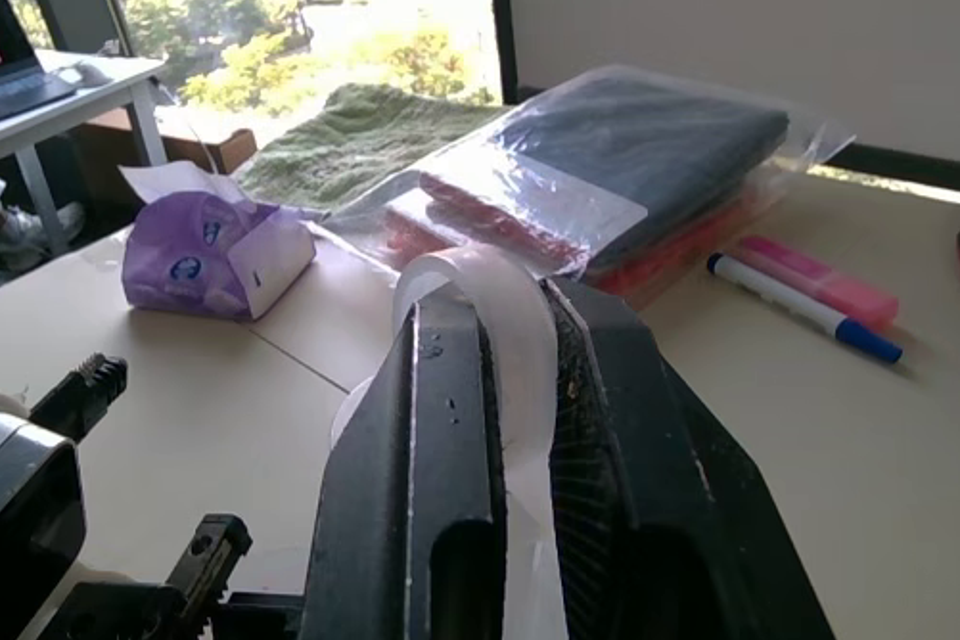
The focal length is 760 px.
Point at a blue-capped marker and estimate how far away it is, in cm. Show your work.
Location: (834, 322)
Edges: (709, 257), (899, 358)
Span in the image = sqrt((899 - 709)^2 + (358 - 257)^2) = 215 px
Real span: about 12.3 cm
Distance from the camera = focal length * real span / span in the image = 760 * 12.3 / 215 = 43.5 cm
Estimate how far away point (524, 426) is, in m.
0.09
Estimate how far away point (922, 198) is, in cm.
52.0
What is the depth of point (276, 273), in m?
0.55
